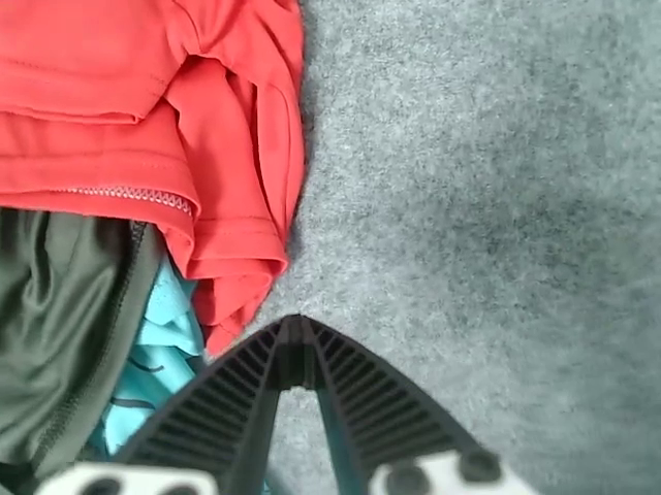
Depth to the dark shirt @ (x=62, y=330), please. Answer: 0.193m
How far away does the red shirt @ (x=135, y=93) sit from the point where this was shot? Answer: 0.194m
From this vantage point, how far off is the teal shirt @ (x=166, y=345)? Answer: 0.212m
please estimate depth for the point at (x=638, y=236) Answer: 0.198m
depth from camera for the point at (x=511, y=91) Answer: 0.208m
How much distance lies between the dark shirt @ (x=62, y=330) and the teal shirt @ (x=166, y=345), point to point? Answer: 0.042m
